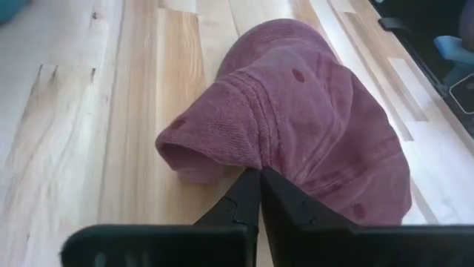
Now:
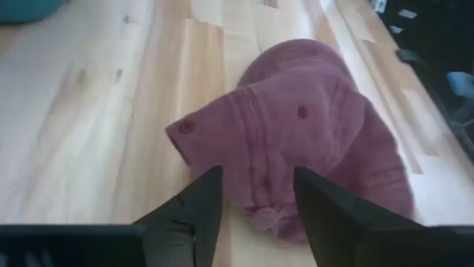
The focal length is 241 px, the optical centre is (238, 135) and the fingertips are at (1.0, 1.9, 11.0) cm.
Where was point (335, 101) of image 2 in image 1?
[321, 75]
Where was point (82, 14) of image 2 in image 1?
[46, 14]
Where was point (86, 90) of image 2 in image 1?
[59, 93]
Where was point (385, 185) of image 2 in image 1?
[385, 156]
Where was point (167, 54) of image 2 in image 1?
[141, 47]
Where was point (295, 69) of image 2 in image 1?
[277, 49]
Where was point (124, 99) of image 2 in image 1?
[101, 98]
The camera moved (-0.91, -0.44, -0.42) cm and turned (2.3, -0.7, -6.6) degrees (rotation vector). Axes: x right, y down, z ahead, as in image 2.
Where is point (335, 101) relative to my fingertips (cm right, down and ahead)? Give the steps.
In image 1: (321, 75)
Lens distortion: small, but the point shifts too little to triangulate reliably
Estimated depth ~ 15.2 cm
Right of the camera = (x - centre x) * depth / focal length = (335 - 238) * 15.2 / 241 = 6.1 cm
Down from the camera = (y - centre y) * depth / focal length = (101 - 135) * 15.2 / 241 = -2.1 cm
Offset = (right, down, depth) - fingertips = (6.1, -2.1, 15.2) - (1.0, 1.9, 11.0) = (5.1, -4.0, 4.2) cm
Is that point where the fingertips would close? no
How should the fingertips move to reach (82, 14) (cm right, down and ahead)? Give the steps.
In image 1: (46, 14)
Lens distortion: small
Corrected for the turn = (46, 14) rotated by (-2.3, 0.7, 6.6) degrees = (69, 7)
Shift in x = 69 - 82 = -13 px
Pixels from centre = 69 - 238 = -169 px
Depth = (focal length * move right - pixels from centre * move ahead) / shift = (241 * (-0.91) - (-169) * (-0.42)) / (-13) = (-219.31 - 70.98) / (-13) = -290.29 / (-13) = 22.3 cm
Right of the camera ~ -14.7 cm
Down from the camera ~ -11.4 cm
Offset = (right, down, depth) - fingertips = (-14.7, -11.4, 22.3) - (1.0, 1.9, 11.0) = (-15.7, -13.3, 11.3) cm
Is that point where the fingertips would close? no
